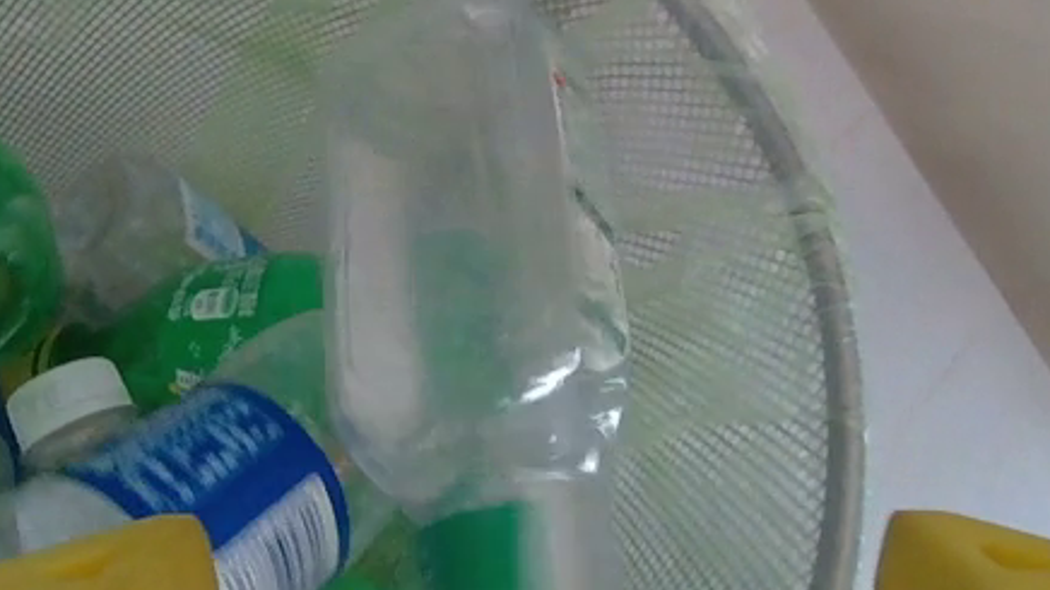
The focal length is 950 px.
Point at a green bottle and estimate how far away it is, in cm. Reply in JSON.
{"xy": [177, 333], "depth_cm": 27.3}
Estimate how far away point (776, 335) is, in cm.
21.3
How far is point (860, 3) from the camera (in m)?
0.738
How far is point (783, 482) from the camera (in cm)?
19.7
